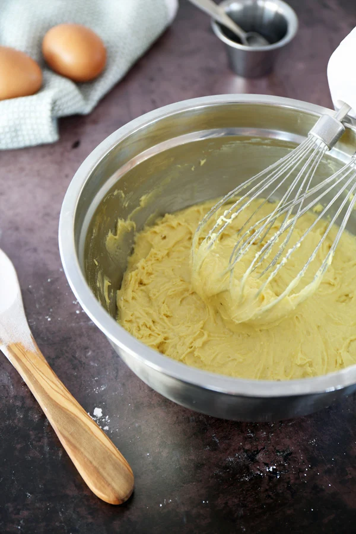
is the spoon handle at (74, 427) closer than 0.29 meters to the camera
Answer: No.
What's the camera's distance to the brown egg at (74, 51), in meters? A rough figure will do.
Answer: Around 0.61 meters.
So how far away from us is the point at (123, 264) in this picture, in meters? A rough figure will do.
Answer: Around 0.55 meters.
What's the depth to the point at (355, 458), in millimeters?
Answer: Around 481 millimeters.
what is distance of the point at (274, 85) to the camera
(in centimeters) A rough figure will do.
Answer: Around 66 centimeters.
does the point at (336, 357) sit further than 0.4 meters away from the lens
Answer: Yes.
